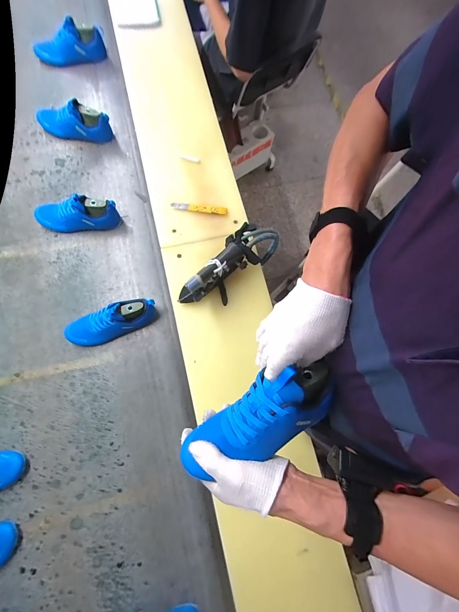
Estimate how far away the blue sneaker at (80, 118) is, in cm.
86.3
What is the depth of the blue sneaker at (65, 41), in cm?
96.0
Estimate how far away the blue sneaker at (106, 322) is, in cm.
69.7
